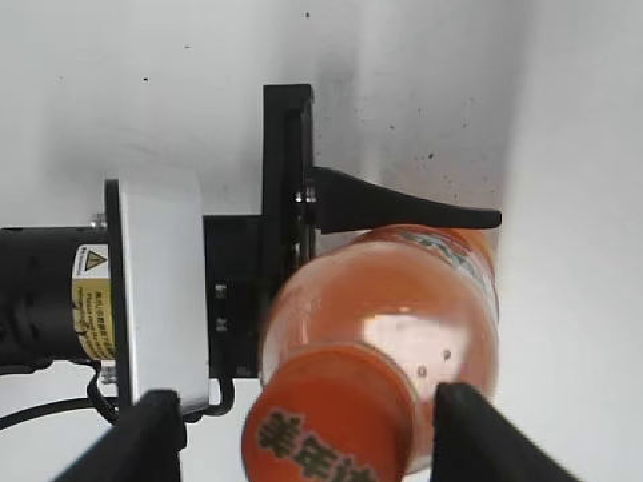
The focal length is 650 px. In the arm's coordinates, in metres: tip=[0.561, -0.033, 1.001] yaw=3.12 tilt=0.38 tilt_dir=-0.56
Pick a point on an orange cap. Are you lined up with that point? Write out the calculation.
Orange cap: pixel (327, 434)
Going straight down, the gripper lands at: (307, 432)
Error right in the picture ≈ 0.009 m
Error up in the picture ≈ 0.008 m
Picture right, in the arm's axes = (cos(yaw), sin(yaw)) = (cos(3.12), sin(3.12)) = (-1.000, 0.022)
Picture up, in the arm's axes = (-sin(yaw), cos(yaw)) = (-0.022, -1.000)
Move = error right * picture right + error up * picture up = 0.009 * (-1.000, 0.022) + 0.008 * (-0.022, -1.000) = (-0.009, -0.008) m
Goal = tip + move = (0.561, -0.033) + (-0.009, -0.008) = (0.552, -0.041) m
Distance to move = sqrt((-0.009)^2 + (-0.008)^2) = 0.012 m
Lined up (within 0.02 m)? 0.012 < 0.02, so yes
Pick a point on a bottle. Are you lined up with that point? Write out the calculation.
Bottle: pixel (388, 317)
Going straight down, the gripper lands at: (307, 432)
Error right in the picture ≈ 0.013 m
Error up in the picture ≈ 0.020 m
Picture right, in the arm's axes = (cos(yaw), sin(yaw)) = (cos(3.12), sin(3.12)) = (-1.000, 0.022)
Picture up, in the arm's axes = (-sin(yaw), cos(yaw)) = (-0.022, -1.000)
Move = error right * picture right + error up * picture up = 0.013 * (-1.000, 0.022) + 0.020 * (-0.022, -1.000) = (-0.013, -0.020) m
Goal = tip + move = (0.561, -0.033) + (-0.013, -0.020) = (0.548, -0.053) m
Distance to move = sqrt((-0.013)^2 + (-0.020)^2) = 0.024 m
Lined up (within 0.02 m)? 0.024 >= 0.02, so no
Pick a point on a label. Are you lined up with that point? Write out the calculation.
Label: pixel (90, 277)
Going straight down, the gripper lands at: (307, 432)
Error right in the picture ≈ -0.105 m
Error up in the picture ≈ 0.006 m
Picture right, in the arm's axes = (cos(yaw), sin(yaw)) = (cos(3.12), sin(3.12)) = (-1.000, 0.022)
Picture up, in the arm's axes = (-sin(yaw), cos(yaw)) = (-0.022, -1.000)
Move = error right * picture right + error up * picture up = -0.105 * (-1.000, 0.022) + 0.006 * (-0.022, -1.000) = (0.105, -0.008) m
Goal = tip + move = (0.561, -0.033) + (0.105, -0.008) = (0.666, -0.041) m
Distance to move = sqrt(0.105^2 + (-0.008)^2) = 0.105 m
Lined up (within 0.02 m)? 0.105 >= 0.02, so no
